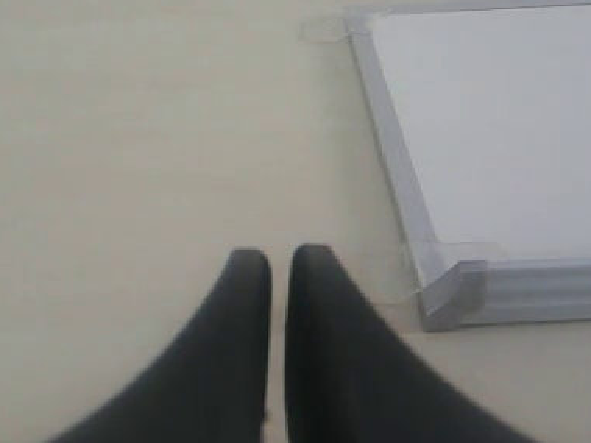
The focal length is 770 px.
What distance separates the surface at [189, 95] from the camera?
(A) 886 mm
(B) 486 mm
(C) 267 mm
B
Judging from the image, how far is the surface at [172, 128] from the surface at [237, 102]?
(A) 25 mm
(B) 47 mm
B
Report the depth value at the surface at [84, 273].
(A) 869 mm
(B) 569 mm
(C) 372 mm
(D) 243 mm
C
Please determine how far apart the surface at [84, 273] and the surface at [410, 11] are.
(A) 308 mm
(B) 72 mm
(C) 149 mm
A
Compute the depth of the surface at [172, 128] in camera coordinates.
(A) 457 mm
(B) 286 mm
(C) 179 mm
A
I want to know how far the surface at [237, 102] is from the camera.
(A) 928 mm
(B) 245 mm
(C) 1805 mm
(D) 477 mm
D
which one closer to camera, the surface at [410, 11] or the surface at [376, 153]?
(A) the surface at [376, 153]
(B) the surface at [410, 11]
A
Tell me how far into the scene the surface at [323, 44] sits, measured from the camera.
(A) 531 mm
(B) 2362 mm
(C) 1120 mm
A
